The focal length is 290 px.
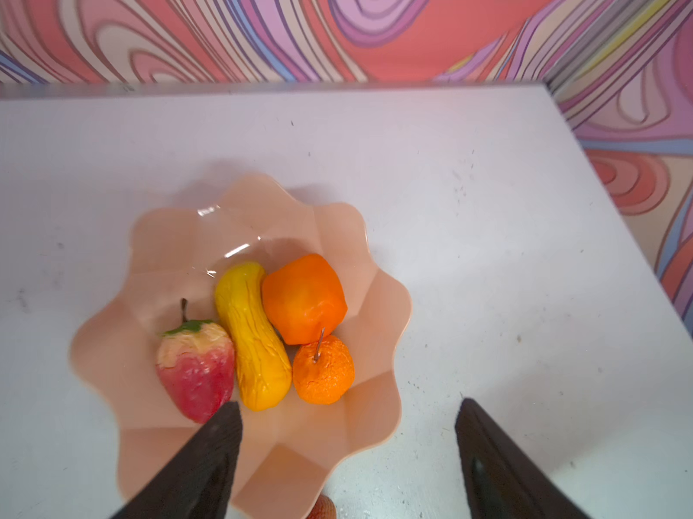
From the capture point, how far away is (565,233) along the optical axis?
1.489ft

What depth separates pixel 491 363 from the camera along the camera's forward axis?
349 mm

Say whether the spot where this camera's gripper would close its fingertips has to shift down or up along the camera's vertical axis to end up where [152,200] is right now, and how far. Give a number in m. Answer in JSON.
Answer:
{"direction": "up", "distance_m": 0.107}

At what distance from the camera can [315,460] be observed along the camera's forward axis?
0.230 metres

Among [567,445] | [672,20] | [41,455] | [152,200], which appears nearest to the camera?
[41,455]

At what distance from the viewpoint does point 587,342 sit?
0.397 m

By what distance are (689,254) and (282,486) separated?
0.689 meters

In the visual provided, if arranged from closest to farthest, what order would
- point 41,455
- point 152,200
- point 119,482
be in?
point 119,482, point 41,455, point 152,200

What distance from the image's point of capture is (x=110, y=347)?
20.8cm

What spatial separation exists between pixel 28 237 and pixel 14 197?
1.66 inches

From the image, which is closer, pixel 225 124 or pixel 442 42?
pixel 225 124

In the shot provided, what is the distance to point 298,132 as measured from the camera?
0.378 meters

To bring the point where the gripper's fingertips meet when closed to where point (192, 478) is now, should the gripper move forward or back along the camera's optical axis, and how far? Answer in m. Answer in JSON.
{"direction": "back", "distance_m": 0.027}

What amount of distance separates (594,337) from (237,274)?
0.469 m

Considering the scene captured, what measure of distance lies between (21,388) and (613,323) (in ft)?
2.194

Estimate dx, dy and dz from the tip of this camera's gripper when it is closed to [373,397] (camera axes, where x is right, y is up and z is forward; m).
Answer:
(0.025, -0.062, 0.158)

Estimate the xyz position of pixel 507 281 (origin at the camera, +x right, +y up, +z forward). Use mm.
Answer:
(217, -28, 393)

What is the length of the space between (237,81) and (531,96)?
20.69 inches

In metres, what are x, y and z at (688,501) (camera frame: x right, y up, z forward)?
(0.417, -0.277, 0.363)

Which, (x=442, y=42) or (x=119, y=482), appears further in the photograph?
(x=442, y=42)

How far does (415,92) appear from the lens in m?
0.464

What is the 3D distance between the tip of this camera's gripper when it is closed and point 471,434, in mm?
39

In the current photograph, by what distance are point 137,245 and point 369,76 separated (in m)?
0.407

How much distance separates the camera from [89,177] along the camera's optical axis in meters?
0.292

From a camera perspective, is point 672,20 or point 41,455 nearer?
point 41,455

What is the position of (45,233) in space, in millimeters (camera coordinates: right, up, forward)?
(-280, 23, 266)

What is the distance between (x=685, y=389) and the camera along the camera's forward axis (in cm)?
41.8
